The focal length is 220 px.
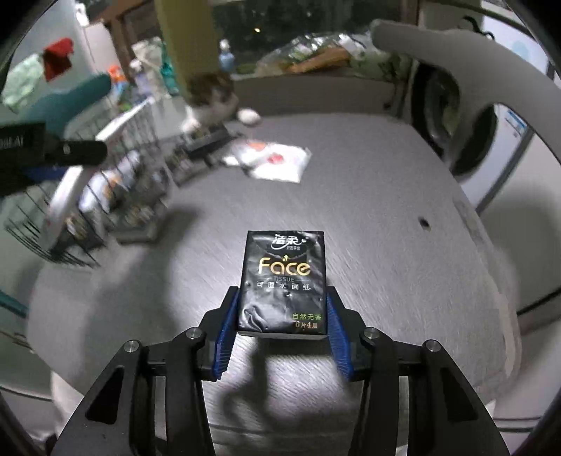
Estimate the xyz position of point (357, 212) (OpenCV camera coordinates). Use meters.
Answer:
(0.081, -0.023, 0.217)

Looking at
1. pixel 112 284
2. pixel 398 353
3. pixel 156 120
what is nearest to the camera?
pixel 398 353

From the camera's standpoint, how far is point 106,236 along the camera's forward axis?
0.711ft

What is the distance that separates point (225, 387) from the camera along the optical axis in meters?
0.130

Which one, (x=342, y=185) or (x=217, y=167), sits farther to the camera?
(x=217, y=167)

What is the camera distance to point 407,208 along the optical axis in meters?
0.215

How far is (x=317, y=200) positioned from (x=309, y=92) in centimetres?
75.4

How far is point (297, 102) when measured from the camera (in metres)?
0.787

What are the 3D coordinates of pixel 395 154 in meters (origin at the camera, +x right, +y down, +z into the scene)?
(0.167, -0.115, 0.268)

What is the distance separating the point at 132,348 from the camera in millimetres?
60

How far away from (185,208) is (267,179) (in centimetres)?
10.4

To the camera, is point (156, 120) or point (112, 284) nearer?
point (112, 284)

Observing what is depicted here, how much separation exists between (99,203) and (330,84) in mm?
876

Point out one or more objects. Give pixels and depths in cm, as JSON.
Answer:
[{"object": "black tissue pack", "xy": [284, 281], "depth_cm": 11.2}]

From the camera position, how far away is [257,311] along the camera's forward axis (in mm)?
103

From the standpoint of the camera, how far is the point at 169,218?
0.234m

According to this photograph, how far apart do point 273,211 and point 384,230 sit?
0.117 m

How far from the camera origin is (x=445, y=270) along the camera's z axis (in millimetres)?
171
